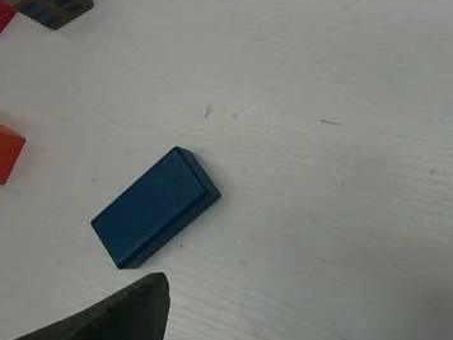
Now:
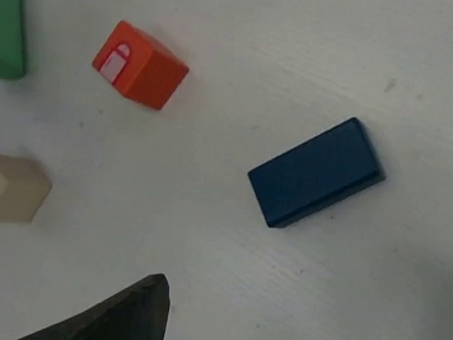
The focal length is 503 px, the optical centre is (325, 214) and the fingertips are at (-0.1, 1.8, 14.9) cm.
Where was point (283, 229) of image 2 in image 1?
[138, 269]
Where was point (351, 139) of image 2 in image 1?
[177, 167]
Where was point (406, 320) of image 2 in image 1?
[266, 326]
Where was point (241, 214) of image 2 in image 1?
[93, 263]
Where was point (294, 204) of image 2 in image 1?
[138, 241]
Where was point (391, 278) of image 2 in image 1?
[245, 288]
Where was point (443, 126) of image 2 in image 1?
[261, 137]
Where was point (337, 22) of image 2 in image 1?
[151, 65]
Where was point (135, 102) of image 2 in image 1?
out of view
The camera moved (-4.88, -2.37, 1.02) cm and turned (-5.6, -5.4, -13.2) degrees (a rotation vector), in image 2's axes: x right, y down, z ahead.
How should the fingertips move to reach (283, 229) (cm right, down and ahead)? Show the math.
In image 1: (138, 269)
Lens distortion: small
Without the rotation = (138, 269) rotated by (5.6, 5.4, 13.2) degrees = (188, 182)
Parallax in x = 188 - 283 = -95 px
Pixels from centre = 188 - 325 = -137 px
Depth = (focal length * move right - pixels from centre * move ahead) / parallax = (503 * (-4.88) - (-137) * 1.02) / (-95) = (-2454.64 - (-139.74)) / (-95) = -2314.9 / (-95) = 24.4 cm
Right of the camera = (x - centre x) * depth / focal length = (283 - 325) * 24.4 / 503 = -2.0 cm
Down from the camera = (y - centre y) * depth / focal length = (229 - 214) * 24.4 / 503 = 0.7 cm
Offset = (right, down, depth) - fingertips = (-2.0, 0.7, 24.4) - (-0.1, 1.8, 14.9) = (-1.9, -1.1, 9.5) cm
Would the fingertips close on that exact spot? no
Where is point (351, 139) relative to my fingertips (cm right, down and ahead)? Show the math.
In image 1: (177, 167)
Lens distortion: small
Without the rotation = (177, 167) rotated by (5.6, 5.4, 13.2) degrees = (245, 92)
Parallax in x = 245 - 351 = -106 px
Pixels from centre = 245 - 325 = -80 px
Depth = (focal length * move right - pixels from centre * move ahead) / parallax = (503 * (-4.88) - (-80) * 1.02) / (-106) = (-2454.64 - (-81.6)) / (-106) = -2373.04 / (-106) = 22.4 cm
Right of the camera = (x - centre x) * depth / focal length = (351 - 325) * 22.4 / 503 = 1.2 cm
Down from the camera = (y - centre y) * depth / focal length = (139 - 214) * 22.4 / 503 = -3.3 cm
Offset = (right, down, depth) - fingertips = (1.2, -3.3, 22.4) - (-0.1, 1.8, 14.9) = (1.3, -5.1, 7.5) cm
Would the fingertips close on that exact spot? no
